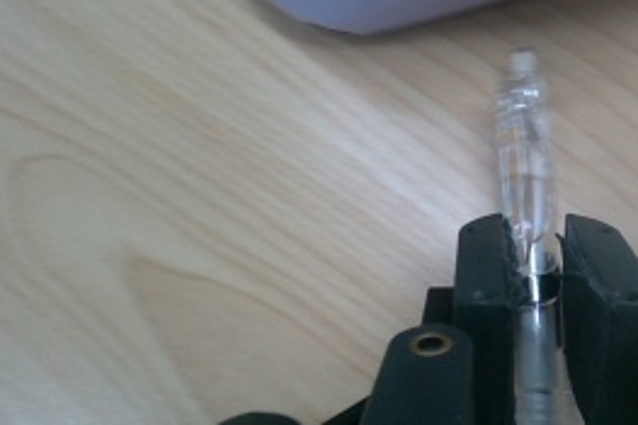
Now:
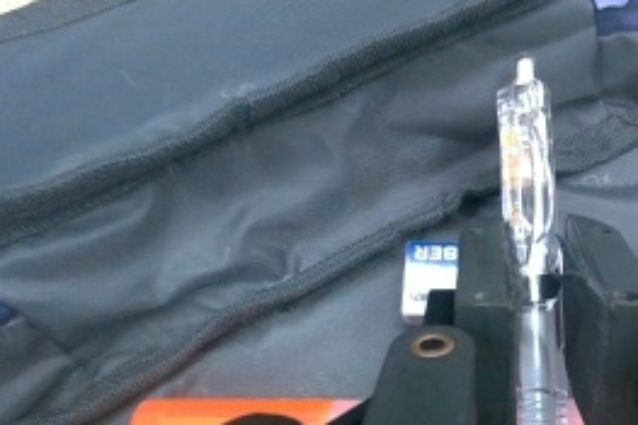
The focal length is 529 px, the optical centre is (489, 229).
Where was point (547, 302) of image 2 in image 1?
moved
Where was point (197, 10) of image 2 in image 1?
out of view
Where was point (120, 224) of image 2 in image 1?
out of view
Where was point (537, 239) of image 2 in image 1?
moved
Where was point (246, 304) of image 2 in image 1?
out of view
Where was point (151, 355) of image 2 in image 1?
out of view
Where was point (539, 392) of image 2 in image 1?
moved
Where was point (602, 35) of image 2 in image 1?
out of view
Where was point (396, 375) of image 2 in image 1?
on the gripper
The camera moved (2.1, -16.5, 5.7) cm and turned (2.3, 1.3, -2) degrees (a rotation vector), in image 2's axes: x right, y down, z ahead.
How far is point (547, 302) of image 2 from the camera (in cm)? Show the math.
In image 1: it moved, so can't triangulate
Depth ~ 9.0 cm
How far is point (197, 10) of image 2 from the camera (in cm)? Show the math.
In image 1: out of view, so can't triangulate
Depth ~ 14.9 cm
